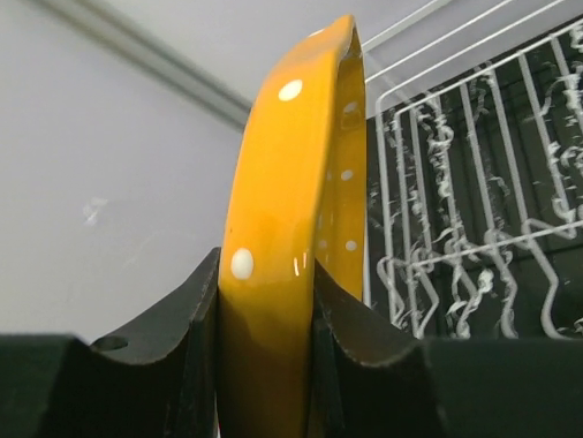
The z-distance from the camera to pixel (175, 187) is 0.47 m.
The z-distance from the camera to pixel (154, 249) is 0.43 m.
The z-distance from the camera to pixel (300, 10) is 0.43 m.
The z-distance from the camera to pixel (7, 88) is 0.36 m.
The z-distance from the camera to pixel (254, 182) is 0.10 m.
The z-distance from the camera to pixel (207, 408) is 0.09 m.
